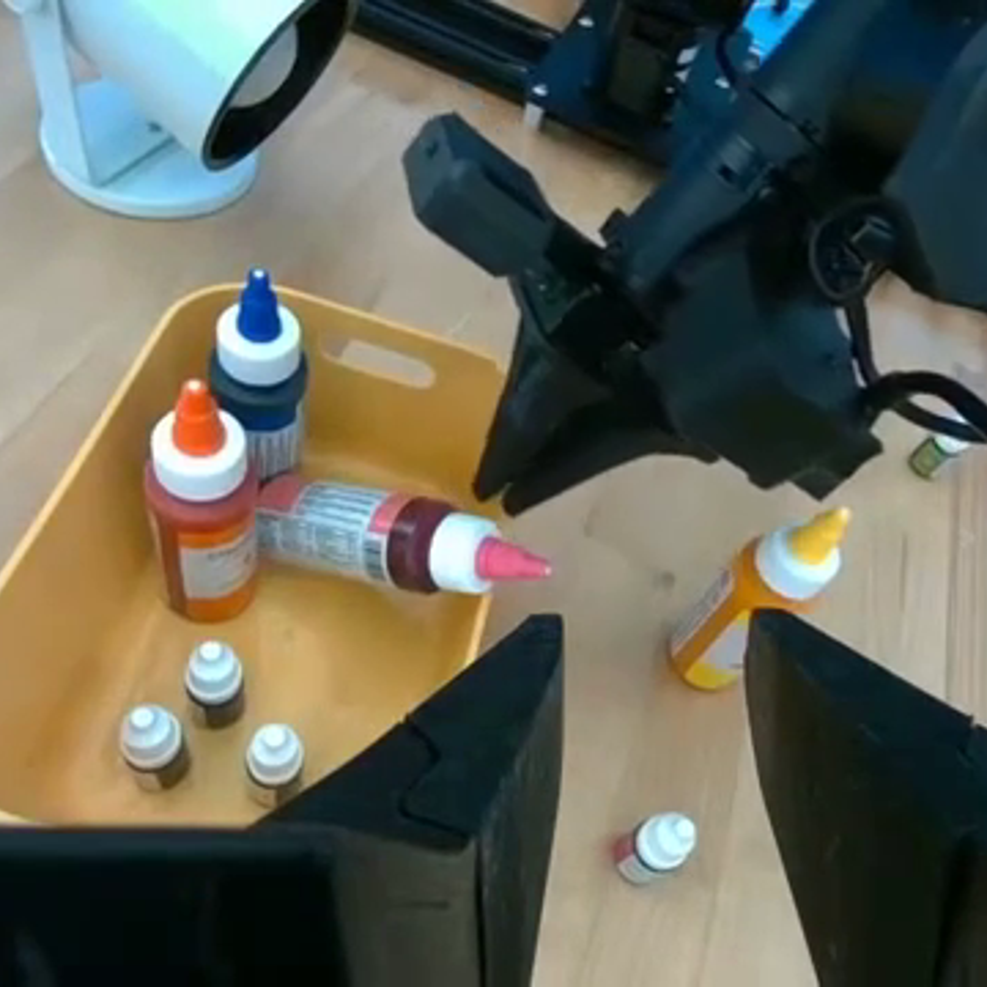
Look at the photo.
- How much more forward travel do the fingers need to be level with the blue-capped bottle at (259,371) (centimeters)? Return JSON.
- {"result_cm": 19.5}
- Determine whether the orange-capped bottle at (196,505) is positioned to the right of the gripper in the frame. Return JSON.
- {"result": false}
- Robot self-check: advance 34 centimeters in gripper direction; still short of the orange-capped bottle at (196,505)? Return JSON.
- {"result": false}
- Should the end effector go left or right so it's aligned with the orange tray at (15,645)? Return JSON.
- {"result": "left"}
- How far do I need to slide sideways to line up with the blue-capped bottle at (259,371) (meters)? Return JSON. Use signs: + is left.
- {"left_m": 0.114}
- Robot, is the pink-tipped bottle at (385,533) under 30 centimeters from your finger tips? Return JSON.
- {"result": true}
